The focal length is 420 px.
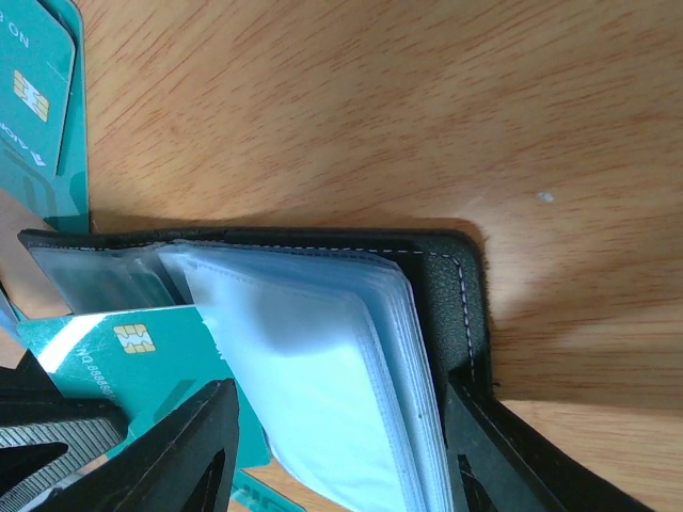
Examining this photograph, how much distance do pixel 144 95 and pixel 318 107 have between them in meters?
0.043

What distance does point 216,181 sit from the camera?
0.311 ft

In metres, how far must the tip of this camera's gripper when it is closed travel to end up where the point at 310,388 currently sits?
0.011

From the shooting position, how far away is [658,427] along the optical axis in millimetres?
79

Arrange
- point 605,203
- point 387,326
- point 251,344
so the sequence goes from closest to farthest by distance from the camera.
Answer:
point 605,203 < point 387,326 < point 251,344

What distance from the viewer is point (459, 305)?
0.080 metres

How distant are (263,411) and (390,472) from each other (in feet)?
0.144

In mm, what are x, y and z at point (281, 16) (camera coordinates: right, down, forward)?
(-9, -38, 66)

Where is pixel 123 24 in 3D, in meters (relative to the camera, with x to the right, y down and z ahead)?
(-0.042, -0.045, 0.081)

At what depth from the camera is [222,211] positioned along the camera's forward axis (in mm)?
100

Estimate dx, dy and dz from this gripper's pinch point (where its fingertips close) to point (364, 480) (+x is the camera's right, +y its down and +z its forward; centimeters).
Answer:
(0.7, 2.9, 2.0)

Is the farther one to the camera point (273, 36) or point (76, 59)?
point (76, 59)

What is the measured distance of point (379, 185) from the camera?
7.6cm

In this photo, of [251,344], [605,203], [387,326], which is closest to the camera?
[605,203]

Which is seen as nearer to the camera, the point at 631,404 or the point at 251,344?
the point at 631,404

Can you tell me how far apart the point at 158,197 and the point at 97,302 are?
6.1cm

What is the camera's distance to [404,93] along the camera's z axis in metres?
0.064

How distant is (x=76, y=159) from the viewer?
0.372 ft

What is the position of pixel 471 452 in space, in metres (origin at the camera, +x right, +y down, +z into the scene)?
(0.026, 0.039, 0.081)

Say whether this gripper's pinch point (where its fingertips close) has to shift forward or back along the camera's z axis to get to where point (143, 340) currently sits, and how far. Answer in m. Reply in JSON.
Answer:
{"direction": "forward", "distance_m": 0.021}

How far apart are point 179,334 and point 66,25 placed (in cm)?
7.7

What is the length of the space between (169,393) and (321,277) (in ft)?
0.251

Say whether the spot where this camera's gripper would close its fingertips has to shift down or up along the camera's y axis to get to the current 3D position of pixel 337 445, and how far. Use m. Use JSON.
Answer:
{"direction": "down", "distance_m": 0.018}

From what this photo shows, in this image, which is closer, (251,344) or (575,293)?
(575,293)

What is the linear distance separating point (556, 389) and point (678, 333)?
0.026 meters

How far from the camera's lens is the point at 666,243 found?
0.196 ft

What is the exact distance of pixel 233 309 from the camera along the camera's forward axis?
0.102 m
